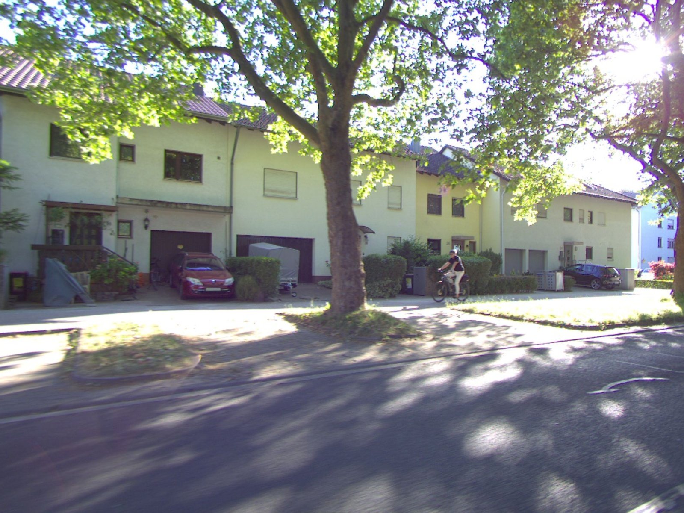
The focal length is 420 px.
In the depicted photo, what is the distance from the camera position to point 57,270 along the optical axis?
11.6 metres

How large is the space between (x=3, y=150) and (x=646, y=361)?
1775 cm

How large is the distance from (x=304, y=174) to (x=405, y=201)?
645cm

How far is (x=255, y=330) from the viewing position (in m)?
8.05

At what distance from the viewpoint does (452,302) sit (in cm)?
1358

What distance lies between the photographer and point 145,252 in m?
17.1

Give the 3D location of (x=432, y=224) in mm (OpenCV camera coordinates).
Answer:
(5737, -1950, 26726)

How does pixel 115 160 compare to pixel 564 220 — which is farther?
pixel 564 220

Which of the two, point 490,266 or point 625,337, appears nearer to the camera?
point 625,337

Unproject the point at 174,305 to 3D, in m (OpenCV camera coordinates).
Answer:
(-4.74, 1.32, 11.89)

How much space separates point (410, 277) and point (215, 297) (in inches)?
342

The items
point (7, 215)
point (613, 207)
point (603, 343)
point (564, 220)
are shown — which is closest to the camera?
point (603, 343)

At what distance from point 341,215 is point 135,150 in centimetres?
1217

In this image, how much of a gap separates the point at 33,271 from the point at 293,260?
8.78 m

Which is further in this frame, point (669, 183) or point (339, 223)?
point (669, 183)

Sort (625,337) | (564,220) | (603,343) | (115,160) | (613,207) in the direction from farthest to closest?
(613,207), (564,220), (115,160), (625,337), (603,343)

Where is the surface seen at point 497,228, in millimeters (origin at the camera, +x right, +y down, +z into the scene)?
(10248, -1784, 27727)

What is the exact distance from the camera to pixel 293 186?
20564mm

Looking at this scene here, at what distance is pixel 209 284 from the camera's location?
13985mm

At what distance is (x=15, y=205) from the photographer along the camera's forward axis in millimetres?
13670

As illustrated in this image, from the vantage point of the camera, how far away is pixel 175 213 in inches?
694

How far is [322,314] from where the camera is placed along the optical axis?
872 cm

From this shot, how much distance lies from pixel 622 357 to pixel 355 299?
4681 millimetres
